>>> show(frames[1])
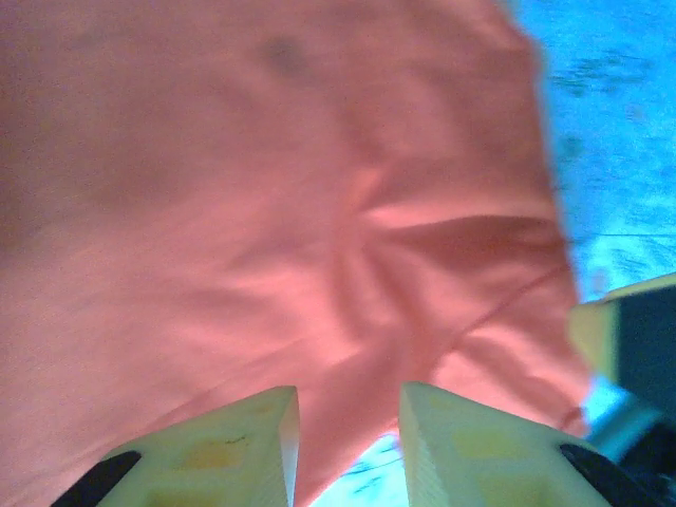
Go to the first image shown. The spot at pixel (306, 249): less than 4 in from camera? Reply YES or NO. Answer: NO.
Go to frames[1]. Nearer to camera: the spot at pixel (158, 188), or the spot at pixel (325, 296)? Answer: The spot at pixel (158, 188).
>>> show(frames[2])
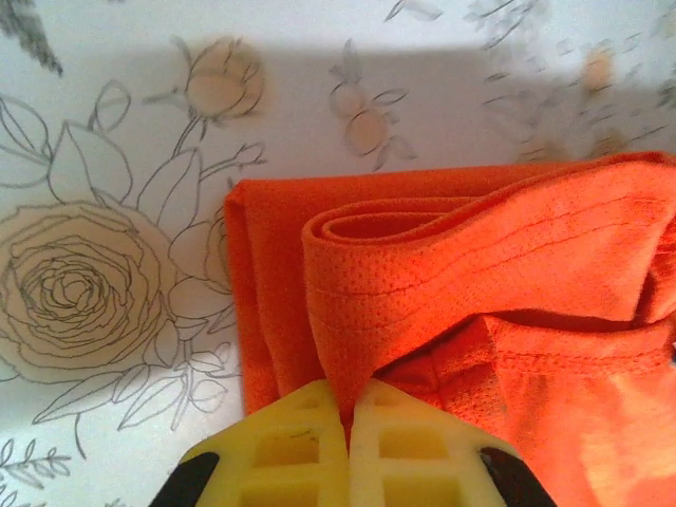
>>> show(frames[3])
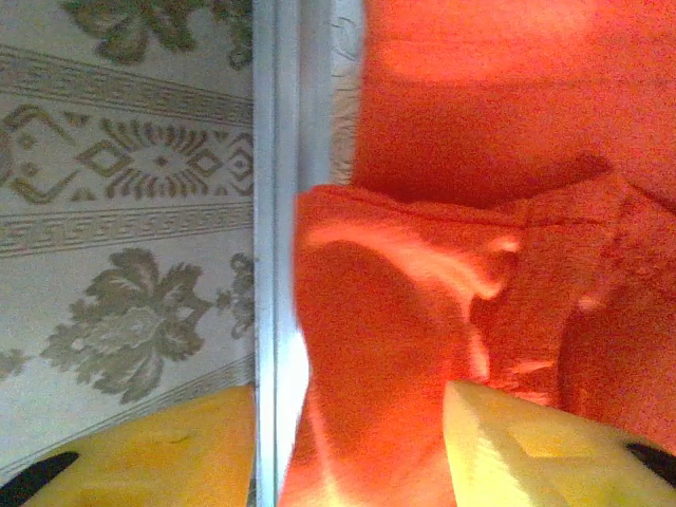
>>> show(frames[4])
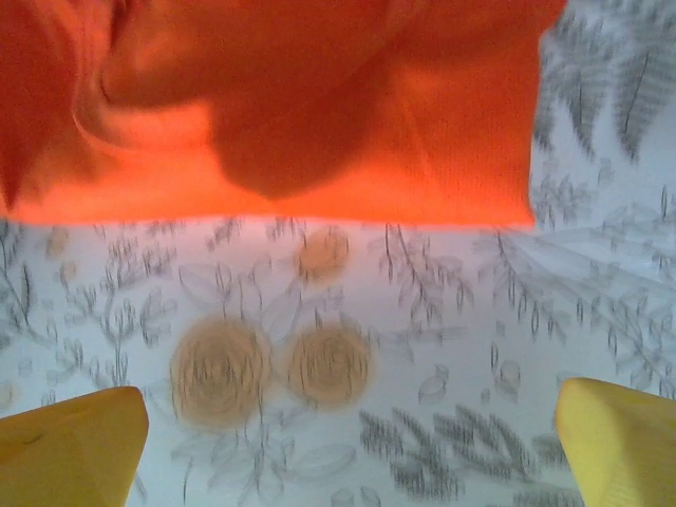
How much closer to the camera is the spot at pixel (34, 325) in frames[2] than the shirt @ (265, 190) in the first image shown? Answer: 5.0 in.
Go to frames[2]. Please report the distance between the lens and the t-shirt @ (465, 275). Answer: 3.6 in.
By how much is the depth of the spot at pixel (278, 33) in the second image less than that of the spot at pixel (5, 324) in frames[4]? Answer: 3.2 in.
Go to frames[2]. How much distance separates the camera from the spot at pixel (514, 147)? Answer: 5.6 in.
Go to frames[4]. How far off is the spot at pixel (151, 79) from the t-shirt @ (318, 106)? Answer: 2.8 in.
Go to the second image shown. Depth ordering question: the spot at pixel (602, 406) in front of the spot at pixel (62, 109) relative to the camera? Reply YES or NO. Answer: NO.
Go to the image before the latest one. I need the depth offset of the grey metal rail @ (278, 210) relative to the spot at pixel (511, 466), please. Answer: 6.2 in.
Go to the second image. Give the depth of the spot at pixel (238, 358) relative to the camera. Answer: 4.3 in.
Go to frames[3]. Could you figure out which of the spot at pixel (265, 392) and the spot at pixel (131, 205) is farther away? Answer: The spot at pixel (265, 392).
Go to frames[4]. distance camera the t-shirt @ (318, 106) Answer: 4.6 in.
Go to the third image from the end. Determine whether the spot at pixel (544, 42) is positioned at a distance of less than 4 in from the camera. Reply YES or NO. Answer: NO.
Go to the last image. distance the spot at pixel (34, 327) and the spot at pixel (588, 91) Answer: 9.4 in.
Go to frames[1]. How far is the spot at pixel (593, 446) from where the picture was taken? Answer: 12.0 in.
